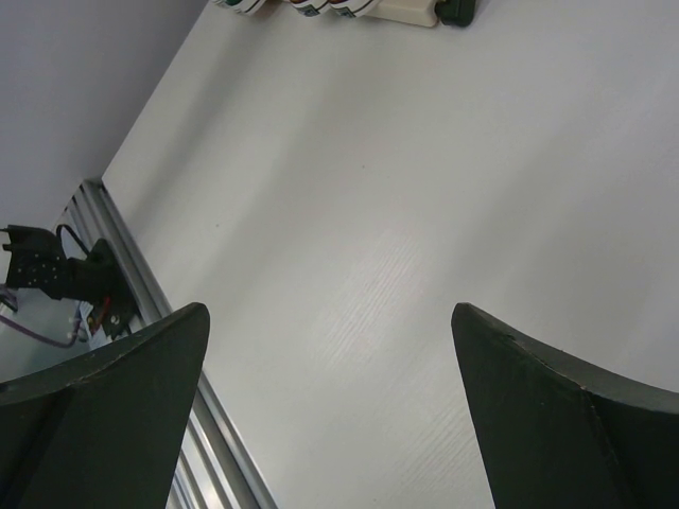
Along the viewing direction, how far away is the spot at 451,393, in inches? 13 inches
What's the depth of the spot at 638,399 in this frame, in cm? 7 centimeters
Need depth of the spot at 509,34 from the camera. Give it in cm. 38 centimeters
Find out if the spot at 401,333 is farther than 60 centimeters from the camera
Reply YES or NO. NO
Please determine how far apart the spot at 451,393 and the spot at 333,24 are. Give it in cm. 46 centimeters
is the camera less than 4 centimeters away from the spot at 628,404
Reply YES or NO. NO
